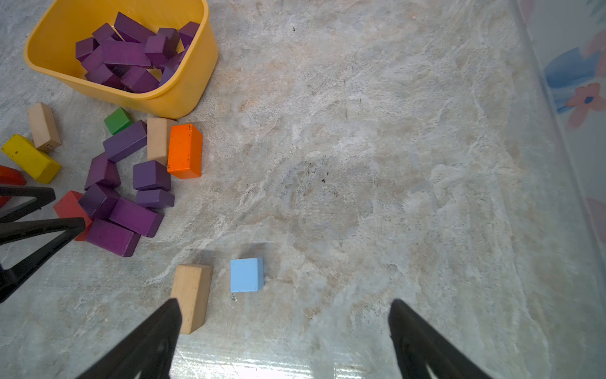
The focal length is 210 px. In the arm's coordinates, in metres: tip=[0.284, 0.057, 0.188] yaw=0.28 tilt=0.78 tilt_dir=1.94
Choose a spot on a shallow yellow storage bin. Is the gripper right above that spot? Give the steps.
Shallow yellow storage bin: pixel (196, 65)
Spot straight below the gripper: (303, 280)
Error right in the picture ~ -0.142 m
Error up in the picture ~ 0.259 m
Picture right, in the arm's axes = (cos(yaw), sin(yaw)) = (cos(0.28), sin(0.28)) = (0.961, 0.276)
Picture up, in the arm's axes = (-sin(yaw), cos(yaw)) = (-0.276, 0.961)
Move = error right * picture right + error up * picture up = -0.142 * (0.961, 0.276) + 0.259 * (-0.276, 0.961) = (-0.208, 0.210) m
Target = tip + move = (0.284, 0.057) + (-0.208, 0.210) = (0.076, 0.267) m
Distance to move = sqrt((-0.208)**2 + 0.210**2) = 0.296 m
Lined up (within 0.02 m)? 0.296 >= 0.02, so no
